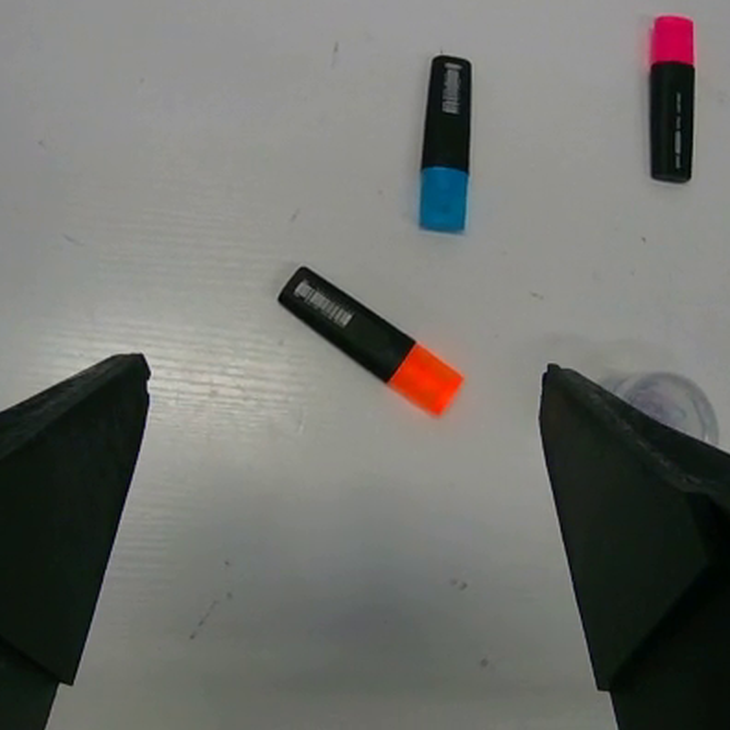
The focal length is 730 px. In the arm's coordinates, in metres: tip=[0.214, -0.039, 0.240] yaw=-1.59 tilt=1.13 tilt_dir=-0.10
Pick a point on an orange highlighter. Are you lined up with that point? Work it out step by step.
Orange highlighter: at (365, 336)
Where the gripper would land if it went straight down: (283, 436)
Offset right in the picture ≈ 0.040 m
Offset up in the picture ≈ 0.051 m
Picture right, in the arm's axes = (cos(yaw), sin(yaw)) = (cos(-1.59), sin(-1.59)) = (-0.019, -1.000)
Picture up, in the arm's axes = (-sin(yaw), cos(yaw)) = (1.000, -0.019)
Move = offset right × picture right + offset up × picture up = 0.040 × (-0.019, -1.000) + 0.051 × (1.000, -0.019) = (0.050, -0.041) m
Target = tip + move = (0.214, -0.039) + (0.050, -0.041) = (0.264, -0.080) m
Distance to move = √(0.050² + (-0.041)²) = 0.065 m
Lined up (within 0.02 m)? 0.065 ≥ 0.02, so no
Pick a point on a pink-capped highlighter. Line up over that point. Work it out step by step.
Pink-capped highlighter: at (673, 39)
Where the gripper would land if it went straight down: (283, 436)
Offset right in the picture ≈ 0.227 m
Offset up in the picture ≈ 0.240 m
Picture right, in the arm's axes = (cos(yaw), sin(yaw)) = (cos(-1.59), sin(-1.59)) = (-0.019, -1.000)
Picture up, in the arm's axes = (-sin(yaw), cos(yaw)) = (1.000, -0.019)
Move = offset right × picture right + offset up × picture up = 0.227 × (-0.019, -1.000) + 0.240 × (1.000, -0.019) = (0.236, -0.232) m
Target = tip + move = (0.214, -0.039) + (0.236, -0.232) = (0.450, -0.271) m
Distance to move = √(0.236² + (-0.232)²) = 0.331 m
Lined up before the move (within 0.02 m)? 0.331 ≥ 0.02, so no
